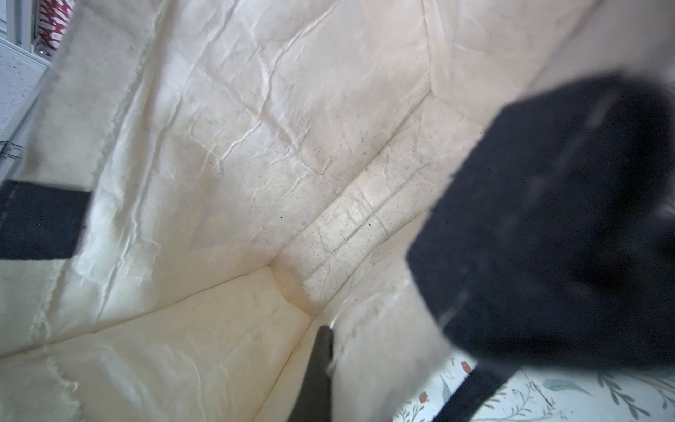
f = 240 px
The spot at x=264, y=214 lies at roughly 9.7 in from the camera.
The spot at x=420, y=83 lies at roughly 8.0 in from the camera.
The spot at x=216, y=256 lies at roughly 9.1 in from the camera.
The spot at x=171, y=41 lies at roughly 4.5 in from the camera.
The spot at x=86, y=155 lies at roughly 4.0 in from the camera.
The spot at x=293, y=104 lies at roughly 6.3 in from the camera.
